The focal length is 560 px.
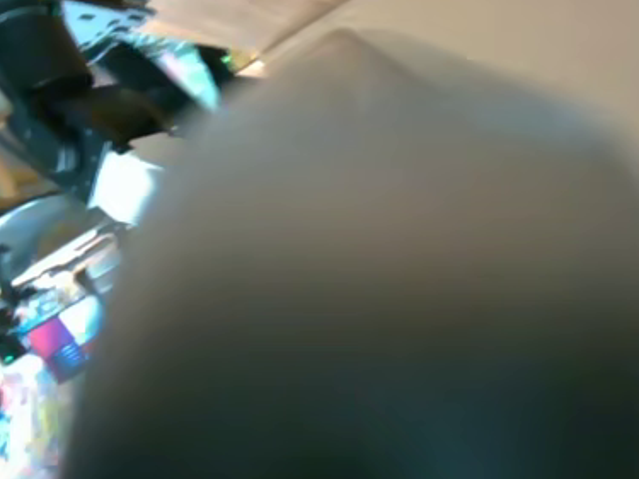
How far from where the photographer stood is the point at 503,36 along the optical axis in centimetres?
76.4

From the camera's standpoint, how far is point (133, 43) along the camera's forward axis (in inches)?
21.25

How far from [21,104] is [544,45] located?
65.3 centimetres

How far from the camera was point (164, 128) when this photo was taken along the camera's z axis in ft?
1.362

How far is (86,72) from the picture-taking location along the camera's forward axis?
424 mm

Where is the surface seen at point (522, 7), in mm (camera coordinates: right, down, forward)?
(280, -319, 752)

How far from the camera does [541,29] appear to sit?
2.466 ft

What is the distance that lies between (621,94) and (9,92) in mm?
727

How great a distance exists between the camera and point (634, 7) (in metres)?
0.719

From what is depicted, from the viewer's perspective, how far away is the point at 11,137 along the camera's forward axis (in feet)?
1.308

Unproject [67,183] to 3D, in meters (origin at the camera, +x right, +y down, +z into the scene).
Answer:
(-0.175, -0.039, 0.398)

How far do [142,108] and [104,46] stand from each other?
14.1 cm

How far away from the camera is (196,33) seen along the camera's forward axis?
683 mm

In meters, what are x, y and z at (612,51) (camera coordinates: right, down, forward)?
(0.402, -0.257, 0.736)

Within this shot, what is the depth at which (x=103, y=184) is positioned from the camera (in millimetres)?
390
